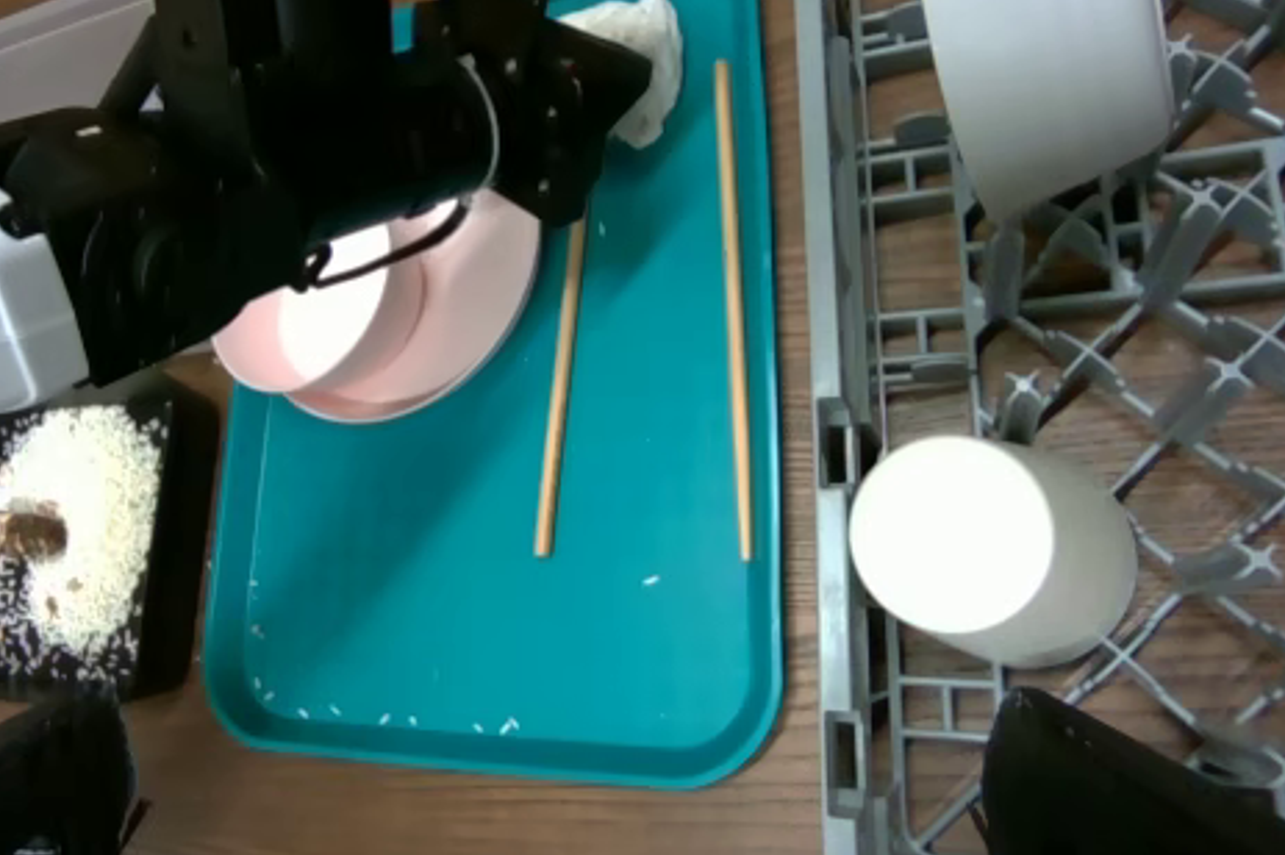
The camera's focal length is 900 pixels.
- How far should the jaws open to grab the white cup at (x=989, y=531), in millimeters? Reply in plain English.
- Measured across, the white cup at (x=989, y=531) comes to 59 millimeters.
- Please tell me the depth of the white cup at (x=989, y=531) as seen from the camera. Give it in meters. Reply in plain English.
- From where the picture was taken, the white cup at (x=989, y=531) is about 0.249 meters away.
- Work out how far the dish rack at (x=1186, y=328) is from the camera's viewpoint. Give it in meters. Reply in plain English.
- The dish rack at (x=1186, y=328) has a depth from the camera of 0.325 meters.
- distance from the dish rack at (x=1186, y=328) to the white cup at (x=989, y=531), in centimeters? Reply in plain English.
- The distance of the dish rack at (x=1186, y=328) from the white cup at (x=989, y=531) is about 14.8 centimeters.
